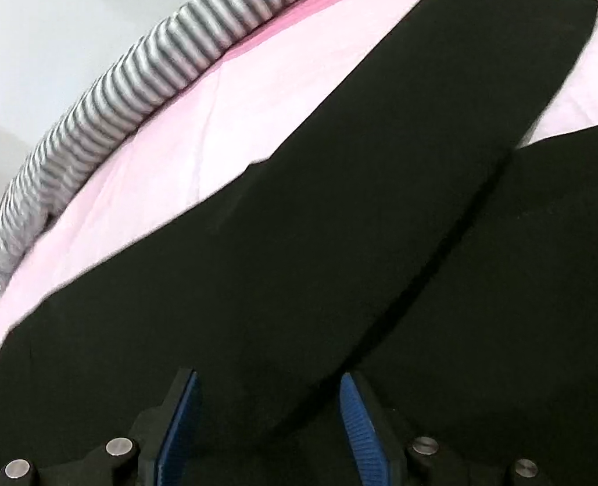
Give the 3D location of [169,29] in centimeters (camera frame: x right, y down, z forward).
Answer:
(-13.7, -24.3, 32.9)

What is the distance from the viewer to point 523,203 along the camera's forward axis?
0.12 metres

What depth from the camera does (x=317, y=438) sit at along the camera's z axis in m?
0.12

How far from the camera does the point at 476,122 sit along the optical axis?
0.442 feet

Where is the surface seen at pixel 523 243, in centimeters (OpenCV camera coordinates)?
(8.1, -0.2, 11.1)

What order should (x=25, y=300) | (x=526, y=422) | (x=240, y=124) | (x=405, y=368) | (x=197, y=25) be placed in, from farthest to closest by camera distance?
(x=25, y=300) > (x=197, y=25) > (x=240, y=124) > (x=405, y=368) > (x=526, y=422)

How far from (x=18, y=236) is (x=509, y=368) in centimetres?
64.7

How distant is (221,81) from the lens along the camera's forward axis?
33.3cm

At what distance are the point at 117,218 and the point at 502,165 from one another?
13.06 inches

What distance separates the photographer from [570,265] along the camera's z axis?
0.10 meters

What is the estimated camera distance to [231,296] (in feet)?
0.55

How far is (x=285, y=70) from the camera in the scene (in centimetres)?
27.4

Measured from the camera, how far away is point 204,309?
174 millimetres

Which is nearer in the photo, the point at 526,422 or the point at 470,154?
the point at 526,422

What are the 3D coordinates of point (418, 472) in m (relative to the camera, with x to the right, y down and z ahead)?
(0.028, 0.050, 0.064)

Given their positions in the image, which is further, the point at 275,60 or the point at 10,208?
the point at 10,208

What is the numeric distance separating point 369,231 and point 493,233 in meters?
0.05

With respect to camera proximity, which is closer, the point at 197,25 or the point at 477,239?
the point at 477,239

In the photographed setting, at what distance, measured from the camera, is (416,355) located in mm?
115

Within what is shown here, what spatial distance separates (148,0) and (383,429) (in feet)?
1.86

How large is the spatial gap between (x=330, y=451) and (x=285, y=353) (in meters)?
0.04

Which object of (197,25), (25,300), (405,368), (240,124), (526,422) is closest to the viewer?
(526,422)

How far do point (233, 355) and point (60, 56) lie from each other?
0.58 metres
